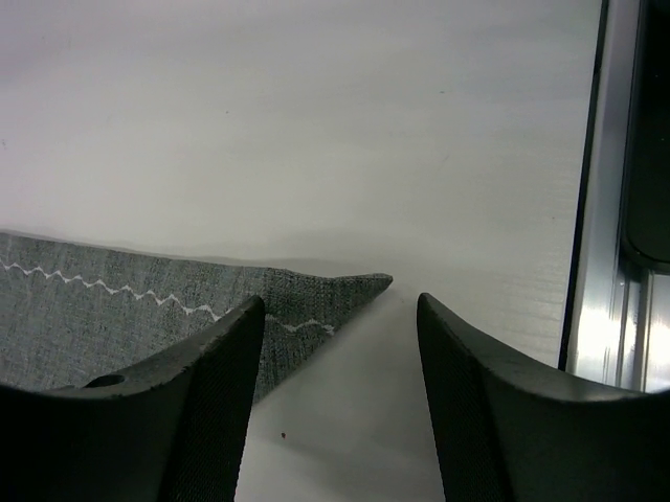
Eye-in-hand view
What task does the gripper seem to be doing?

It seems to be handling a grey cloth, perhaps to pick it up or fold it.

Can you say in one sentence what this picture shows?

A dark grey cloth with a light wavy line of stitching lies on a pale surface, with two black gripper fingers in front of it.

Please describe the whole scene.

Two black gripper fingers reach in from the bottom of the view over a pale, smooth surface. A grey piece of fabric with a wavy pale seam lies at the left, its pointed corner reaching towards the middle. Along the right side there is a shiny metallic edge with something dark beside it.

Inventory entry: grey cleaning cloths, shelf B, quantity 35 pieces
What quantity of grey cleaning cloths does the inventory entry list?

The entry lists 35 pieces.

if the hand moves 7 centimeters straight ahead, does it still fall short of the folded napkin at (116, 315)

No

